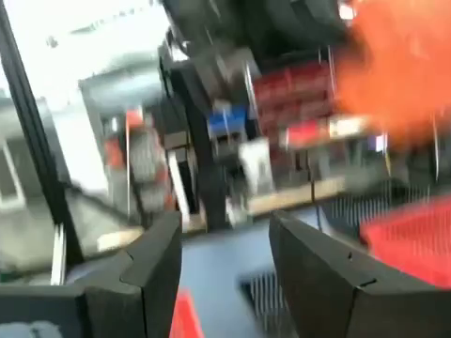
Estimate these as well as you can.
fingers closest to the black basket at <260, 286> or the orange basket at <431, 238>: black basket
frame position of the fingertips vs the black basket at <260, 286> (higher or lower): higher
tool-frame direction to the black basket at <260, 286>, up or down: down
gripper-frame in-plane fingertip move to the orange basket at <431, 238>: right 27.6 cm, then down 15.1 cm
